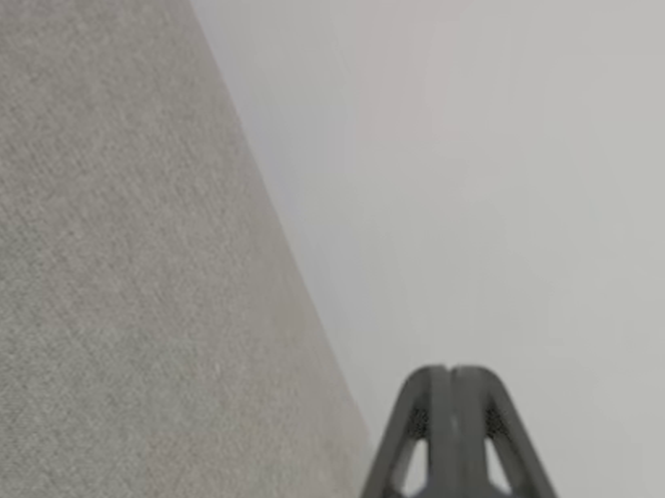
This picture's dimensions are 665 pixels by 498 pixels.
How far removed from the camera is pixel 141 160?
0.301 m

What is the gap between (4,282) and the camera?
8.88 inches

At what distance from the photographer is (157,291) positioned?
0.950 feet

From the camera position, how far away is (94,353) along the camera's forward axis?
0.824 ft

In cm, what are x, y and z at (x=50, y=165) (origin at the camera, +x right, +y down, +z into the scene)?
(-8.3, -2.5, 25.5)

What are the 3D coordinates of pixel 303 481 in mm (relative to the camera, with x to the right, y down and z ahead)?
(-12, 104, 359)

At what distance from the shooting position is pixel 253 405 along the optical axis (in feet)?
1.091

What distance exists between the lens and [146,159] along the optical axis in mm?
304

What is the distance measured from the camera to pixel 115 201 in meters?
0.280

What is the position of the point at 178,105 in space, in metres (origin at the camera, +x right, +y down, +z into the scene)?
(-0.061, -0.058, 0.340)

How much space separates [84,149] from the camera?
27.2 cm

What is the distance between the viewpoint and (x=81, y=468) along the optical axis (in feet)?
0.772
